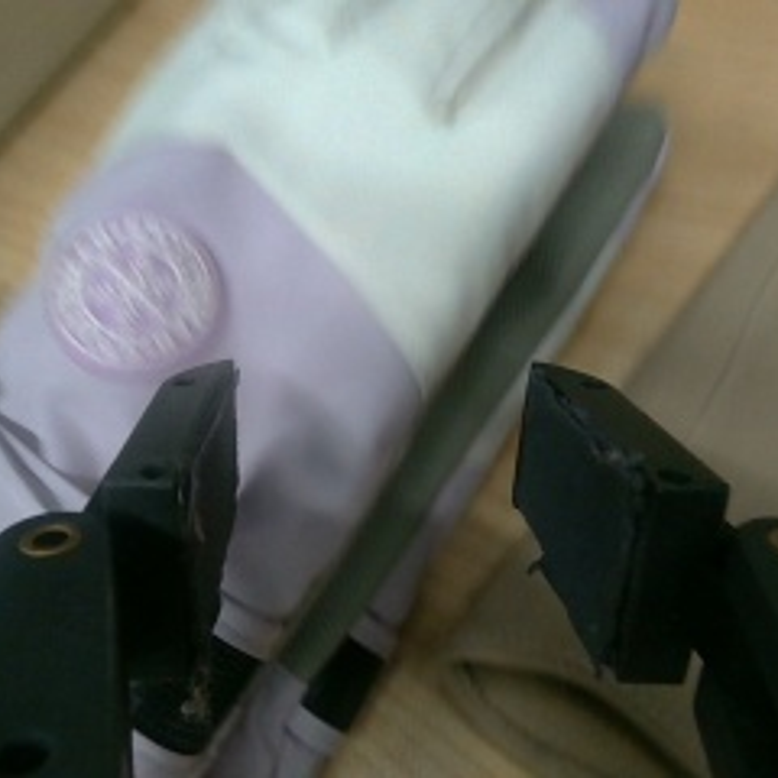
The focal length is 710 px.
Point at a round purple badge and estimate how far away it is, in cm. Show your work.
Location: (134, 293)
Endpoints: (53, 293), (222, 293)
Apparent size = 222 - 53 = 169 px
Actual size ≈ 2.5 cm
Distance = focal length × actual size / apparent size = 710 × 2.5 / 169 = 10.5 cm
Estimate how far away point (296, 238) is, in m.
0.112
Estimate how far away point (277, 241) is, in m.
0.112
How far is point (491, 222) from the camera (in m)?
0.111
